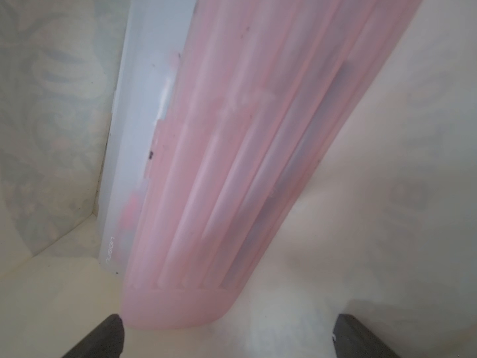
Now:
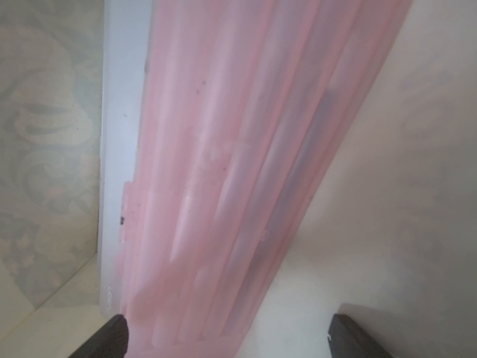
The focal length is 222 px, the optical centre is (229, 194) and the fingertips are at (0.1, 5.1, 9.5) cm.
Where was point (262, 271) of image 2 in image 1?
[264, 229]
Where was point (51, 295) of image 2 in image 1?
[48, 245]
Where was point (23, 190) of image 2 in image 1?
[31, 136]
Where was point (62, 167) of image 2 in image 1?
[72, 119]
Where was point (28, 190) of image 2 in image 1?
[36, 137]
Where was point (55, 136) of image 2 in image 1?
[68, 86]
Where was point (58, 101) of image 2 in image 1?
[77, 51]
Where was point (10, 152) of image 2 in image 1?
[23, 94]
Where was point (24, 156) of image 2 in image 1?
[37, 101]
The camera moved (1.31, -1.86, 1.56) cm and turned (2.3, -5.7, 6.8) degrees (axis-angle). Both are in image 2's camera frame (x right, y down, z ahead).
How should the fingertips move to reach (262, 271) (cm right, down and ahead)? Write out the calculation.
In image 1: (264, 229)
Lens distortion: small, but non-square pixels can throw off triangulation
Depth ~ 12.1 cm
Right of the camera ~ 1.8 cm
Down from the camera ~ 3.9 cm
From the fingertips = (right, down, depth) - fingertips = (1.8, 3.9, 12.1) - (0.1, 5.1, 9.5) = (1.7, -1.2, 2.6) cm
Would the fingertips close on that exact spot? no
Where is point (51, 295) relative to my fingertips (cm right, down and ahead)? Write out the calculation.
In image 1: (48, 245)
Lens distortion: small, but non-square pixels can throw off triangulation
Depth ~ 19.3 cm
Right of the camera ~ -15.5 cm
Down from the camera ~ 8.1 cm
From the fingertips = (right, down, depth) - fingertips = (-15.5, 8.1, 19.3) - (0.1, 5.1, 9.5) = (-15.6, 3.0, 9.8) cm
Would the fingertips close on that exact spot? no
